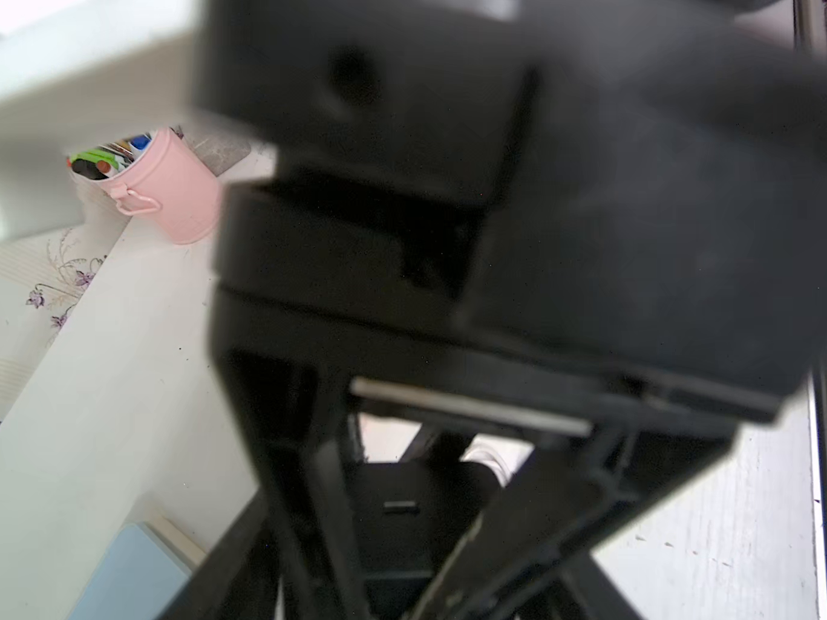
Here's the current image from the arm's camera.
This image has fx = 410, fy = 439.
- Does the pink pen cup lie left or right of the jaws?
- Left.
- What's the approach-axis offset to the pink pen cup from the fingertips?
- 14.1 in.
